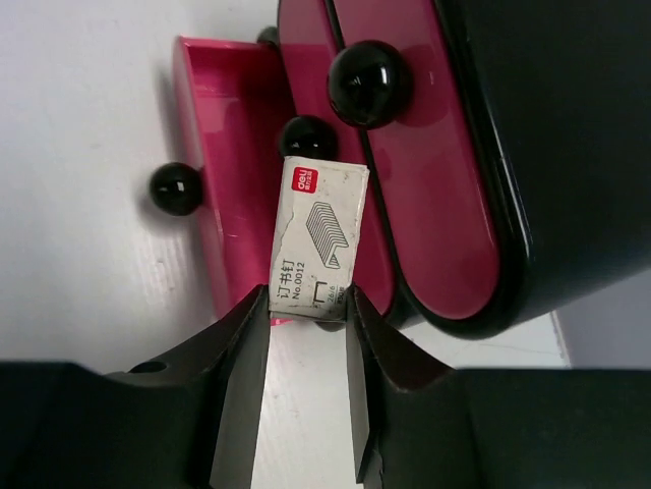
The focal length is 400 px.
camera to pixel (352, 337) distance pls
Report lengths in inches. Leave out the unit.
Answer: 3.7
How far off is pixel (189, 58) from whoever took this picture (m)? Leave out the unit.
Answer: 0.239
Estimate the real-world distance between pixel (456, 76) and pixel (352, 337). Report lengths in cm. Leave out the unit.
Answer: 9.0
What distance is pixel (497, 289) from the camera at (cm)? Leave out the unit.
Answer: 12.8
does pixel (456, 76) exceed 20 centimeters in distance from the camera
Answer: no
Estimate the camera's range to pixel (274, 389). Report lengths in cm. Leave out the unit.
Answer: 10.3
